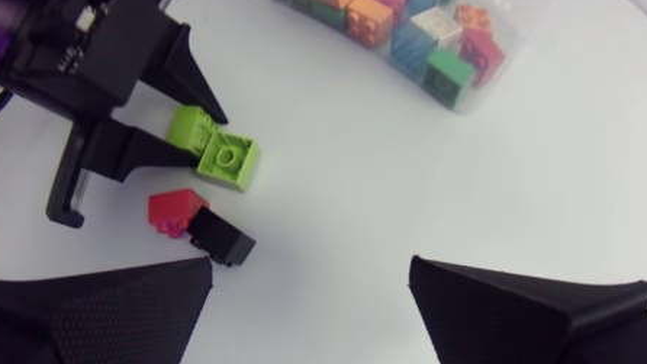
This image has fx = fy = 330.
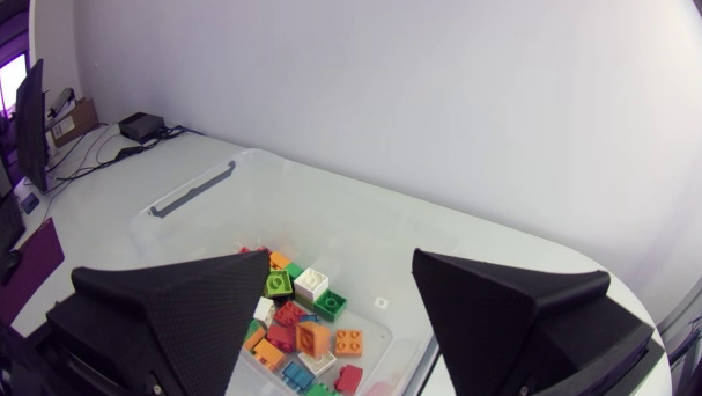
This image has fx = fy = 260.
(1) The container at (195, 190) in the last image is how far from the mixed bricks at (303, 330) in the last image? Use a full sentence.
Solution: The distance from the mixed bricks at (303, 330) in the last image to the container at (195, 190) in the last image is 7.6 inches.
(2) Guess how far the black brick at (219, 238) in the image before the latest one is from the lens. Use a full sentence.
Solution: The camera sees the black brick at (219, 238) in the image before the latest one at a depth of 7.1 inches.
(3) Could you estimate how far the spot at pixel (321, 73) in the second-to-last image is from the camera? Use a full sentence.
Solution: From the look of it, the spot at pixel (321, 73) in the second-to-last image is 10.0 inches from the camera.
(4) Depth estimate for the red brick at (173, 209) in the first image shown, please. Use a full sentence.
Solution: The camera is separated from the red brick at (173, 209) in the first image shown by 7.4 inches.
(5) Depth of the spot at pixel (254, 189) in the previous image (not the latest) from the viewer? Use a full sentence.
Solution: From the look of it, the spot at pixel (254, 189) in the previous image (not the latest) is 8.8 inches from the camera.
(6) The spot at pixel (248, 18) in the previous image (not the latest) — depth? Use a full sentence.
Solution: The spot at pixel (248, 18) in the previous image (not the latest) appears at a camera distance of 11.2 inches.
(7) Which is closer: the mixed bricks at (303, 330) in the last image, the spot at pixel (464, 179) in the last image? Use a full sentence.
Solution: In the comparison between the mixed bricks at (303, 330) in the last image and the spot at pixel (464, 179) in the last image, the closer to the camera is the mixed bricks at (303, 330) in the last image.
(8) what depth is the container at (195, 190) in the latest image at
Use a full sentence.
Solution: The container at (195, 190) in the latest image sits 10.2 inches from the camera.
